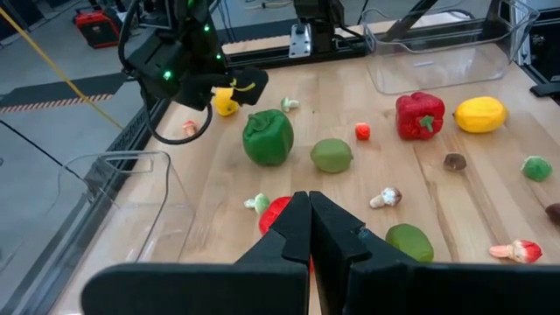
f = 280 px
- In comparison with the red pepper seen at (421, 108), is the green pepper seen at (269, 130) positioned left or right in the photo?
A) left B) right
- A
- Considering the gripper fingers open to 0.04 meters, is the green pepper seen at (269, 130) too wide to fit between them?
A) Yes B) No
- A
